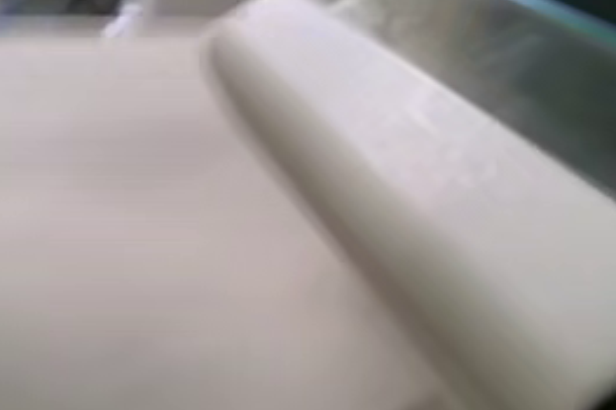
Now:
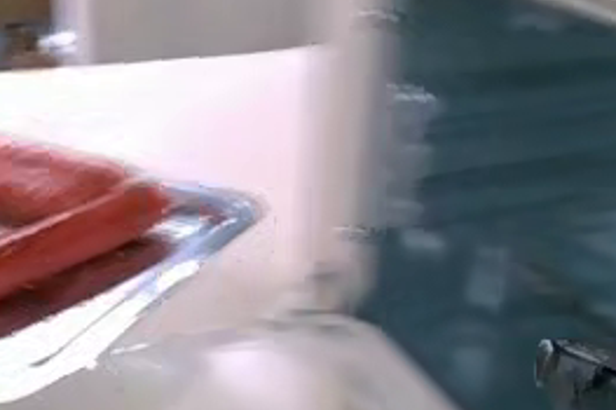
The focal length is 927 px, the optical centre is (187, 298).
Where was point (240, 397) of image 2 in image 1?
[299, 371]
